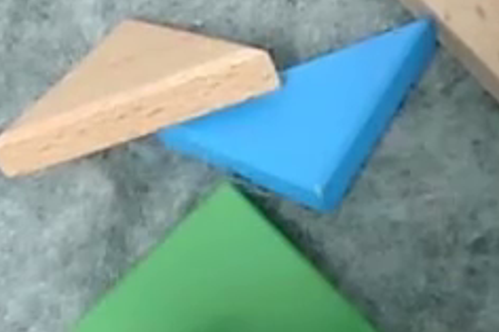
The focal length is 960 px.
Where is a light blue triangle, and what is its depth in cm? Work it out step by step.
Location: (311, 121)
Opposite edges: (289, 68), (348, 189)
Apparent span = √((348 − 289)² + (189 − 68)²) = 135 px
Actual span ≈ 2.0 cm
Distance from the camera = focal length × actual span / apparent span = 960 × 2.0 / 135 = 14.2 cm
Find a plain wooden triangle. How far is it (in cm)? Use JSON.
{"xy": [136, 91], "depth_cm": 13.6}
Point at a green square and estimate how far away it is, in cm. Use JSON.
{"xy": [227, 328], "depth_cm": 13.4}
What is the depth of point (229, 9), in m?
0.151
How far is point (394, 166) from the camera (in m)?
0.139
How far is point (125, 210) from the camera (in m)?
0.149
